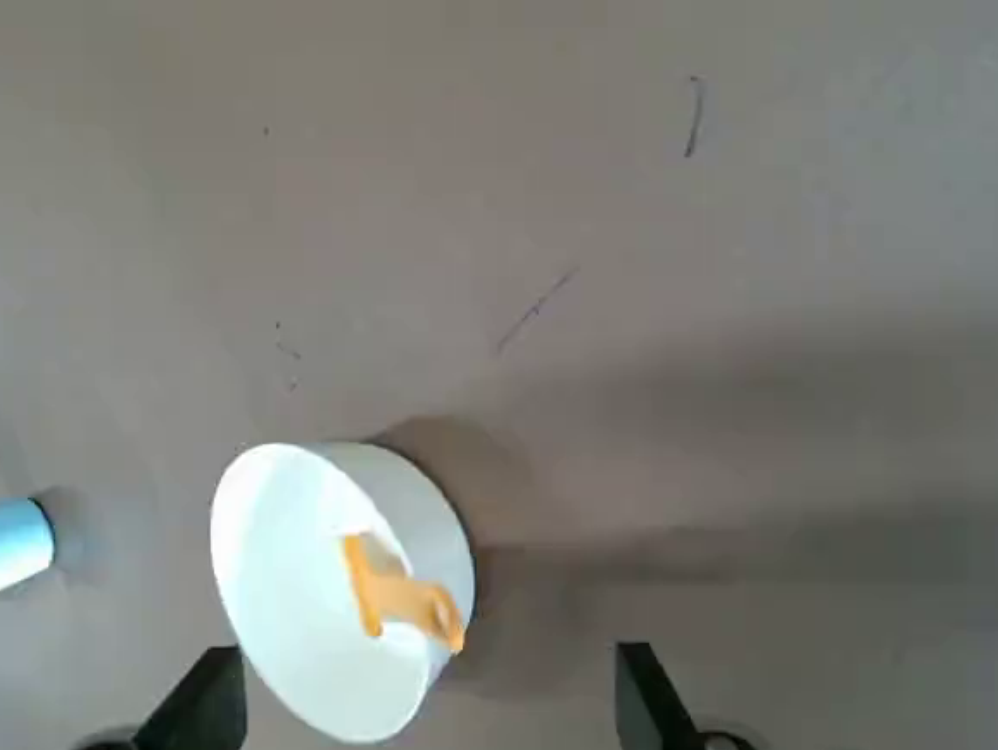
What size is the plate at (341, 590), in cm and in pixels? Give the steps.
Physical span ≈ 11.5 cm
Edge pixels: (343, 443), (343, 740)
Apparent span = 740 - 443 = 297 px
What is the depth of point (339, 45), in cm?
24.7
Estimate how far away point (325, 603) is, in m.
0.300
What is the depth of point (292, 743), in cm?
37.0
